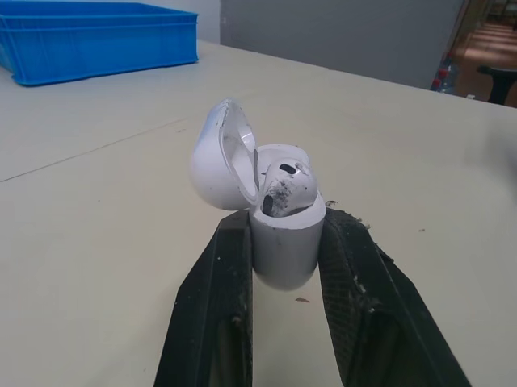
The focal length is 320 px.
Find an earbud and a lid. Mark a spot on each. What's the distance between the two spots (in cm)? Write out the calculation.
Earbud: pixel (289, 191), depth: about 7.6 cm
Lid: pixel (224, 156), depth: about 7.6 cm
Gap in the image plane: about 1.7 cm
Depth gap = 7.6 - 7.6 = 0.0 cm
Total distance = sqrt(gap in the image plane^2 + depth gap^2) = sqrt(1.7^2 + 0.0^2) = 1.7 cm
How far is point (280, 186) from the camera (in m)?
0.08
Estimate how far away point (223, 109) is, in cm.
8.9
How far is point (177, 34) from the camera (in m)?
0.53
